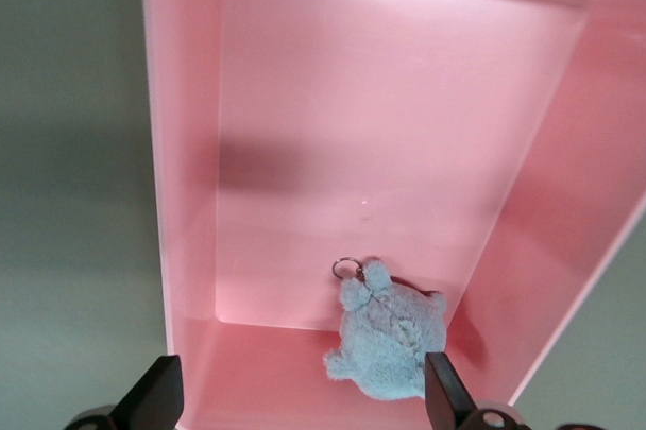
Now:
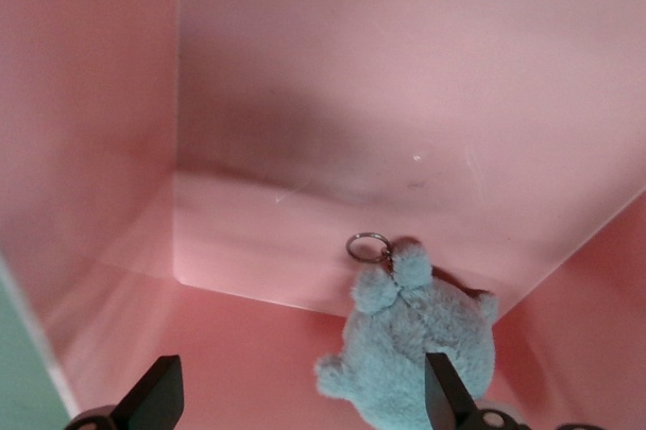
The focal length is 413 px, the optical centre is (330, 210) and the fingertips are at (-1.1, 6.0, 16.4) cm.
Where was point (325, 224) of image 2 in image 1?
[314, 257]
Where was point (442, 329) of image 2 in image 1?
[401, 310]
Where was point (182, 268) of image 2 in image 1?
[221, 309]
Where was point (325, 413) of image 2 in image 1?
[335, 392]
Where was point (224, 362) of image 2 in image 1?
[259, 369]
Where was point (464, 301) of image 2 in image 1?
[416, 294]
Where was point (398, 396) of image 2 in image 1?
[380, 360]
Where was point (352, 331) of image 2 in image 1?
[344, 326]
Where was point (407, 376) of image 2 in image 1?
[383, 344]
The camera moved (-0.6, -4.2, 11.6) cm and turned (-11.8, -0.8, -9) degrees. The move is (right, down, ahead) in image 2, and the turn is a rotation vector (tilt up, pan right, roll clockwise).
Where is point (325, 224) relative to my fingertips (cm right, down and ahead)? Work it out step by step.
Match in image 1: (314, 257)
Lens distortion: small
Corrected for the turn = (314, 257) rotated by (11.8, 0.8, 9) degrees = (319, 169)
Disparity in y = 169 - 224 = -55 px
Pixels from centre = 169 - 210 = -41 px
Depth = (focal length × move down - pixels from centre × move ahead) / disparity = (413 × (-4.2) - (-41) × 11.6) / (-55) = (-1734.6 - (-475.6)) / (-55) = -1259 / (-55) = 22.9 cm
Right of the camera = (x - centre x) × depth / focal length = (325 - 330) × 22.9 / 413 = -0.3 cm
Down from the camera = (y - centre y) × depth / focal length = (224 - 210) × 22.9 / 413 = 0.8 cm
From the fingertips = (right, down, depth) - fingertips = (-0.3, 0.8, 22.9) - (-1.1, 6.0, 16.4) = (0.8, -5.2, 6.5) cm
If I closed now, would that point be between the fingertips? no
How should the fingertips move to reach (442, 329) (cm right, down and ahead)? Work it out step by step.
Match in image 1: (401, 310)
Lens distortion: small
Corrected for the turn = (401, 310) rotated by (11.8, 0.8, 9) degrees = (395, 233)
Disparity in y = 233 - 329 = -96 px
Pixels from centre = 233 - 210 = 23 px
Depth = (focal length × move down - pixels from centre × move ahead) / disparity = (413 × (-4.2) - 23 × 11.6) / (-96) = (-1734.6 - 266.8) / (-96) = -2001.4 / (-96) = 20.8 cm
Right of the camera = (x - centre x) × depth / focal length = (442 - 330) × 20.8 / 413 = 5.6 cm
Down from the camera = (y - centre y) × depth / focal length = (329 - 210) × 20.8 / 413 = 6.0 cm
From the fingertips = (right, down, depth) - fingertips = (5.6, 6.0, 20.8) - (-1.1, 6.0, 16.4) = (6.7, 0.0, 4.4) cm
If I closed now, would that point be between the fingertips? no
